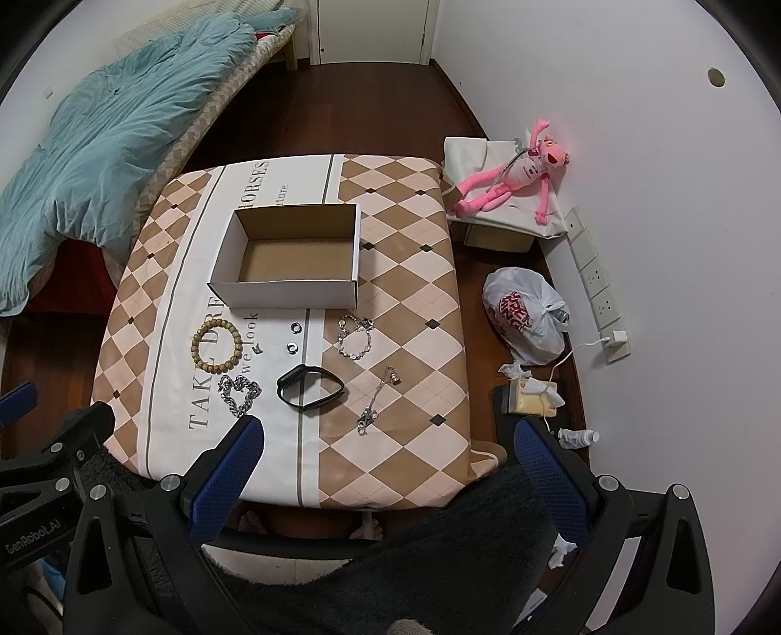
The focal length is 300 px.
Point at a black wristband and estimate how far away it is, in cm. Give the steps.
Position in the image: (294, 375)
Edges: (299, 364), (319, 407)
Size in pixels = sqrt((319 - 299)^2 + (407 - 364)^2) = 47 px
Physical size ≈ 5.6 cm
Distance = focal length * physical size / size in pixels = 300 * 5.6 / 47 = 35.7 cm
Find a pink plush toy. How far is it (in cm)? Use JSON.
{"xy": [543, 157], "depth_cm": 66.5}
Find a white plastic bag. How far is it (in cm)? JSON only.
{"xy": [527, 311], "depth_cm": 69.5}
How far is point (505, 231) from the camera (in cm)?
82.2
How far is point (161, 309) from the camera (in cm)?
36.2
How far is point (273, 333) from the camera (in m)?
0.36
